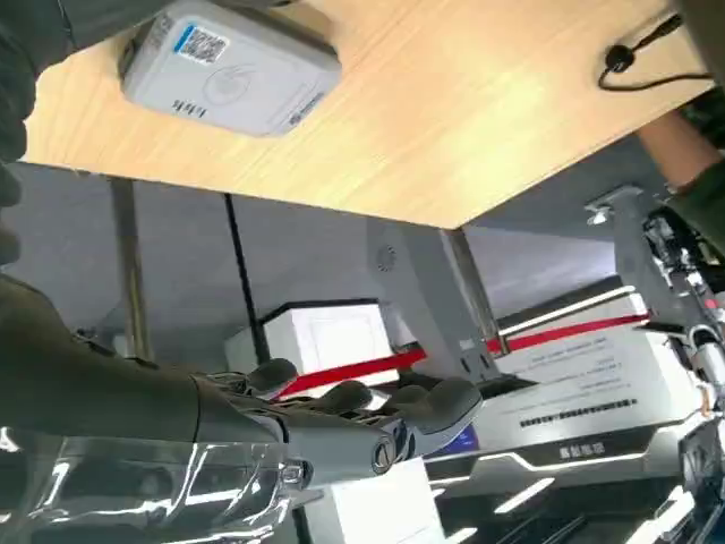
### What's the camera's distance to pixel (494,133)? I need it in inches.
~20in

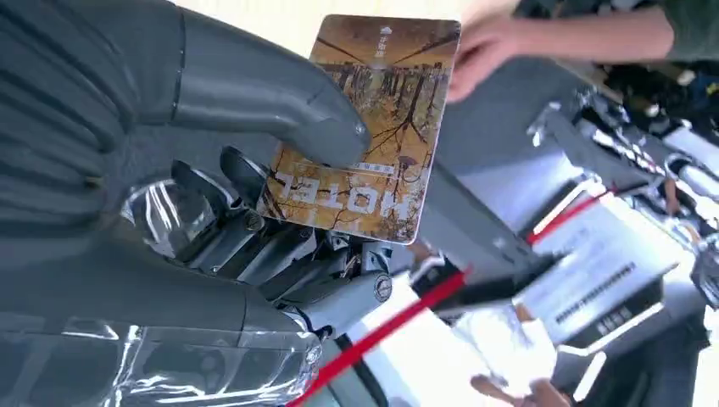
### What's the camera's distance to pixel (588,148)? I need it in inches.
~118in

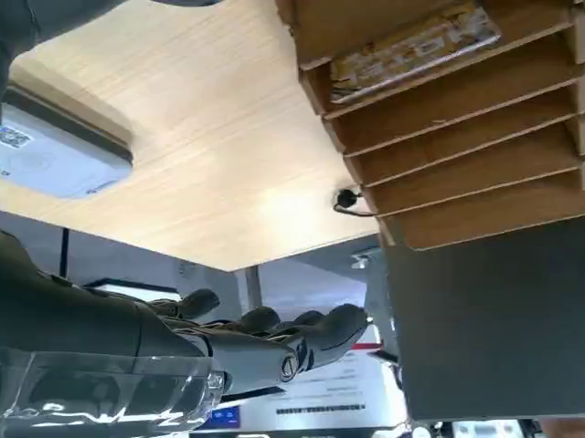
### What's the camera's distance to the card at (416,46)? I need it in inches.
~5in

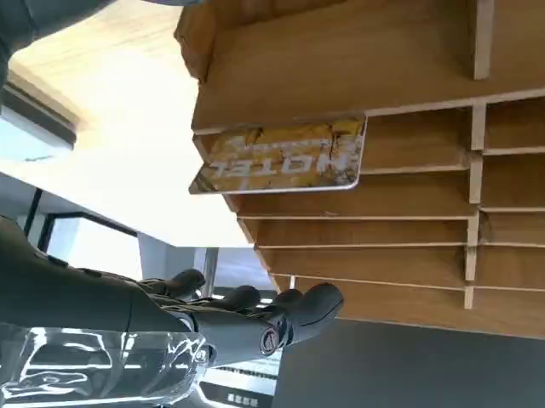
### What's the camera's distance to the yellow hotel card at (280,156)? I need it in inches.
~4in

